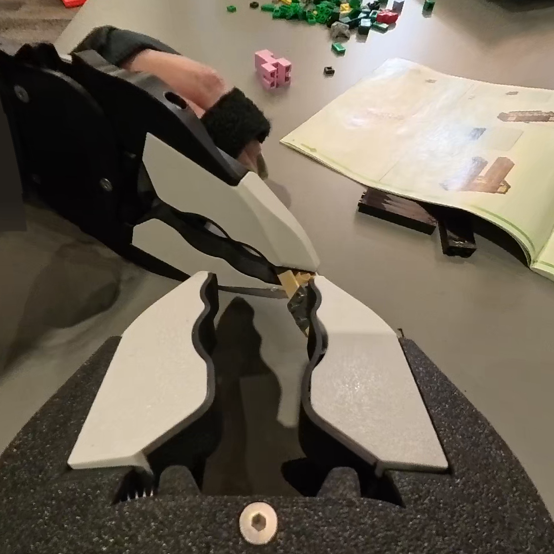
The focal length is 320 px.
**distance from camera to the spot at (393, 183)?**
23.4 cm

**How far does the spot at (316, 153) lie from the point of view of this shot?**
25.6 cm

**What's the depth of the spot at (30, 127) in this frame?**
13.8 cm

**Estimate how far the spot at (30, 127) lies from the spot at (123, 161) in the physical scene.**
4.1 cm

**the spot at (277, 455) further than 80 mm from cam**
yes

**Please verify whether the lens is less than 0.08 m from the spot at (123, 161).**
no

